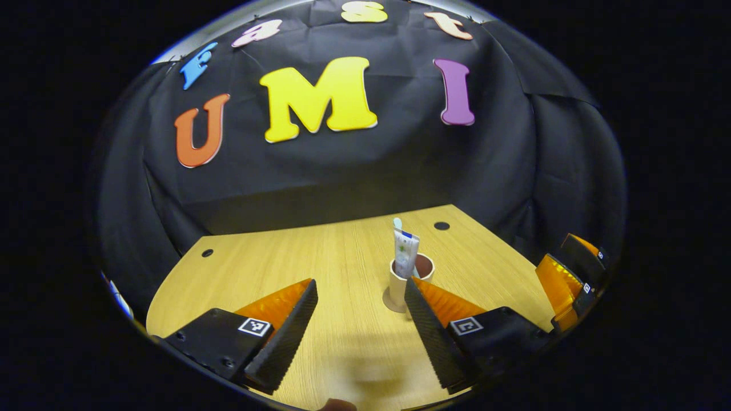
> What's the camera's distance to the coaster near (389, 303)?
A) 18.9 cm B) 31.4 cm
B
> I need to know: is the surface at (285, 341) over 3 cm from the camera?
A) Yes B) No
A
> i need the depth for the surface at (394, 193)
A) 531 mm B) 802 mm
A
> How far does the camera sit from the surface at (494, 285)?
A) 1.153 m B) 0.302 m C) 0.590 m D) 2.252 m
B
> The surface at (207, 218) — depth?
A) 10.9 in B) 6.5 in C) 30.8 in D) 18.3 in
D
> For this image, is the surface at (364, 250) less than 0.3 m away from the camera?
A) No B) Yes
A
